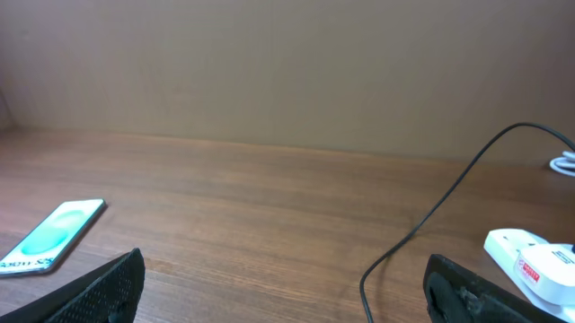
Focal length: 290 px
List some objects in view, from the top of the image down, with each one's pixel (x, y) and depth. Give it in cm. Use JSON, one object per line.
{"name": "white coiled cable", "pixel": [565, 165], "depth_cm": 51.0}
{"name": "white power strip", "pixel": [504, 246], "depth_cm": 31.9}
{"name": "smartphone", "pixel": [42, 248], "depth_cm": 36.2}
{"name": "white power adapter", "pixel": [544, 272], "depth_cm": 26.1}

